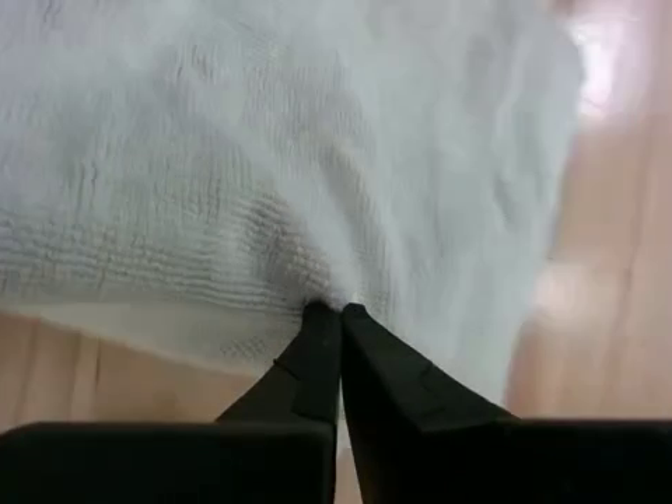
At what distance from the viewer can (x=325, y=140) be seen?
0.536 ft

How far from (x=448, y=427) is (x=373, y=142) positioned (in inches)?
5.72

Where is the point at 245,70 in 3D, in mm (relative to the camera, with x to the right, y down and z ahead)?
(-31, -63, 155)

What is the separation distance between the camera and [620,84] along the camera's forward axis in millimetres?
265

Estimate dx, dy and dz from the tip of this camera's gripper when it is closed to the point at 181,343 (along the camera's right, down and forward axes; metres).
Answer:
(-0.055, 0.012, 0.037)

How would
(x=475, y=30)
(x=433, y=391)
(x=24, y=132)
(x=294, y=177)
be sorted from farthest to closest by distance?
(x=475, y=30) > (x=294, y=177) > (x=24, y=132) > (x=433, y=391)

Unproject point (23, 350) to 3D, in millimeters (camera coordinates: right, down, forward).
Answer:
(-107, 34, 148)

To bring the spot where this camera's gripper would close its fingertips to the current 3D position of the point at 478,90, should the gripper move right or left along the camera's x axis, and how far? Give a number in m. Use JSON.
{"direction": "right", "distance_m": 0.062}

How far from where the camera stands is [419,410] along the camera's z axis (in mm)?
61

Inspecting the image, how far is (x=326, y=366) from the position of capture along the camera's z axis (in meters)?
0.07

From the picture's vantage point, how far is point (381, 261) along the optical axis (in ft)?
0.55

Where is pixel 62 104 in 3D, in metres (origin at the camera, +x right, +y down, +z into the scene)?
(-0.080, -0.043, 0.128)

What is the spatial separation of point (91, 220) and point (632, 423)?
0.13 metres

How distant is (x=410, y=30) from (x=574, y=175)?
0.12 meters

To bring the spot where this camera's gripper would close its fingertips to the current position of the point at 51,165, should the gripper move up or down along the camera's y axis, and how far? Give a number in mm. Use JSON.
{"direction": "up", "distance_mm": 43}

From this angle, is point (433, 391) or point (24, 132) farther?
point (24, 132)

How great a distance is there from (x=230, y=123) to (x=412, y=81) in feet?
0.29

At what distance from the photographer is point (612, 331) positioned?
0.27 metres

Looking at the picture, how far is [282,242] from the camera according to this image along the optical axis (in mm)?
139

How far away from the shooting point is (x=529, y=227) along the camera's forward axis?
0.24m

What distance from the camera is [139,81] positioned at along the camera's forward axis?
13.8 cm

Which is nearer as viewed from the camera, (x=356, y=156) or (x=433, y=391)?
(x=433, y=391)

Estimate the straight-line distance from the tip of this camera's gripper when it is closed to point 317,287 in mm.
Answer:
32

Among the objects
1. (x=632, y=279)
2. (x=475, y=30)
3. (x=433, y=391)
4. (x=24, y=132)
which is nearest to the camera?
(x=433, y=391)

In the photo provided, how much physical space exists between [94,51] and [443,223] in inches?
5.85

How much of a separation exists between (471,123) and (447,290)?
78mm

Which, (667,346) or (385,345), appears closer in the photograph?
(385,345)
